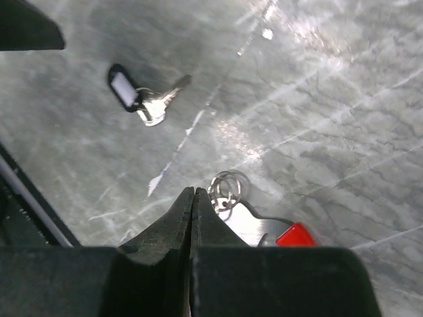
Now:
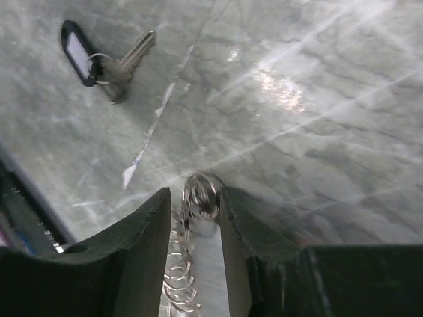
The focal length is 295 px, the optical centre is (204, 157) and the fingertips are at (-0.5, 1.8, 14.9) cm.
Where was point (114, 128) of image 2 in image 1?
[146, 145]
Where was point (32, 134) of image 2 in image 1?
[56, 156]
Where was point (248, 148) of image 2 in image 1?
[259, 154]
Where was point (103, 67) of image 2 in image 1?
[145, 98]
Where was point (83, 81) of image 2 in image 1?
[126, 108]
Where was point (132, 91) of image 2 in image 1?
[168, 116]
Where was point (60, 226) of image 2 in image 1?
[68, 242]
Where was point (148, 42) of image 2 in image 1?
[186, 82]
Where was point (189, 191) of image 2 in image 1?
[214, 187]
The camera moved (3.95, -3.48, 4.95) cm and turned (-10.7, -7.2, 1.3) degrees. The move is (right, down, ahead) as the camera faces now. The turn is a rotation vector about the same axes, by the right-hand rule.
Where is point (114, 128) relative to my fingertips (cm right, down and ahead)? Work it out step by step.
Match in image 1: (146, 145)
Lens distortion: small
Without the rotation = (146, 145) rotated by (10.7, 7.2, -1.3) degrees = (182, 90)
Parallax in x = 182 - 114 = 68 px
Pixels from centre = 182 - 204 = -22 px
Depth = (focal length * move right - pixels from centre * move ahead) / parallax = (295 * 3.95 - (-22) * 4.95) / 68 = (1165.25 - (-108.9)) / 68 = 1274.15 / 68 = 18.7 cm
Right of the camera = (x - centre x) * depth / focal length = (114 - 204) * 18.7 / 295 = -5.7 cm
Down from the camera = (y - centre y) * depth / focal length = (128 - 157) * 18.7 / 295 = -1.8 cm
From the fingertips = (right, down, depth) - fingertips = (-5.7, -1.8, 18.7) - (-0.5, 1.8, 14.9) = (-5.2, -3.6, 3.8) cm
Is that point where the fingertips would close? no
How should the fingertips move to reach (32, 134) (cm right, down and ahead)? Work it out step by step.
Match in image 1: (56, 156)
Lens distortion: small
Without the rotation = (56, 156) rotated by (10.7, 7.2, -1.3) degrees = (97, 105)
Parallax in x = 97 - 32 = 65 px
Pixels from centre = 97 - 204 = -107 px
Depth = (focal length * move right - pixels from centre * move ahead) / parallax = (295 * 3.95 - (-107) * 4.95) / 65 = (1165.25 - (-529.65)) / 65 = 1694.9 / 65 = 26.1 cm
Right of the camera = (x - centre x) * depth / focal length = (32 - 204) * 26.1 / 295 = -15.2 cm
Down from the camera = (y - centre y) * depth / focal length = (134 - 157) * 26.1 / 295 = -2.0 cm
From the fingertips = (right, down, depth) - fingertips = (-15.2, -2.0, 26.1) - (-0.5, 1.8, 14.9) = (-14.7, -3.8, 11.2) cm
Is that point where the fingertips would close? no
